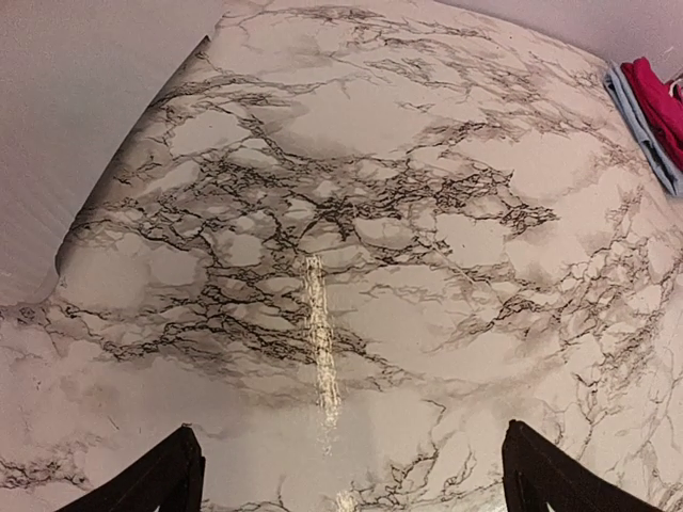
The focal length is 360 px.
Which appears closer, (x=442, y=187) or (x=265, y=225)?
(x=265, y=225)

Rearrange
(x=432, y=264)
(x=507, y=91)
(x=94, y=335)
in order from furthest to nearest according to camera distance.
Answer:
(x=507, y=91)
(x=432, y=264)
(x=94, y=335)

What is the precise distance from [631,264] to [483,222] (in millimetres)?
184

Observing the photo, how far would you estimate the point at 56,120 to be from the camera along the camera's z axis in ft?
0.400

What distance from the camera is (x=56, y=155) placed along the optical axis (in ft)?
0.439

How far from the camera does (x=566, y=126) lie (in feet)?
1.083

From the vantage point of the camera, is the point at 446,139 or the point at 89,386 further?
the point at 446,139

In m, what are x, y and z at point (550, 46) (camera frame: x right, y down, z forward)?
(0.295, -0.316, 0.404)

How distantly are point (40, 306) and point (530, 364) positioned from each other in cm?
33.0

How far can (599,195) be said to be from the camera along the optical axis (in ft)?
0.992

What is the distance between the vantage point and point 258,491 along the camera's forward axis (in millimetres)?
164

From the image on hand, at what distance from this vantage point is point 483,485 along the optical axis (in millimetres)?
187

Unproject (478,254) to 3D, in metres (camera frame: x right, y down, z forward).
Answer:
(0.092, -0.006, 0.243)

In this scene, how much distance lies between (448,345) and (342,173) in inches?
5.30

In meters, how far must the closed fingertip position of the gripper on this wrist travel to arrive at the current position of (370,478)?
0.110

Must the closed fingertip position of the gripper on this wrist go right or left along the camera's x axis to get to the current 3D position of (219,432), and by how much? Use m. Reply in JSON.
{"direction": "left", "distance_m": 0.071}

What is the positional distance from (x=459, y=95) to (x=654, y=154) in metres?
0.324

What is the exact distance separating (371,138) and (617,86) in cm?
42.3

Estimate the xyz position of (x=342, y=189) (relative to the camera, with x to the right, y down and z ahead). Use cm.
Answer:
(-0.4, -5.0, 23.9)

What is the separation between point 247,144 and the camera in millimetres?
238

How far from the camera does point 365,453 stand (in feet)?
0.601

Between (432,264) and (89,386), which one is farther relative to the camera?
(432,264)

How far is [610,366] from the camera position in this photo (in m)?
0.236

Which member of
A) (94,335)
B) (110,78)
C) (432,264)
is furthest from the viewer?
(432,264)

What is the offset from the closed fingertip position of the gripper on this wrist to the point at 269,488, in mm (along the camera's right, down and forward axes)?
(-44, 69, 73)

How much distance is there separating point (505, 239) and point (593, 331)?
0.362 feet

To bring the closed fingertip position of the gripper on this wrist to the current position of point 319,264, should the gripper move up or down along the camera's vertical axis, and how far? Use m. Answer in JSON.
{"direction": "up", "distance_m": 0.053}
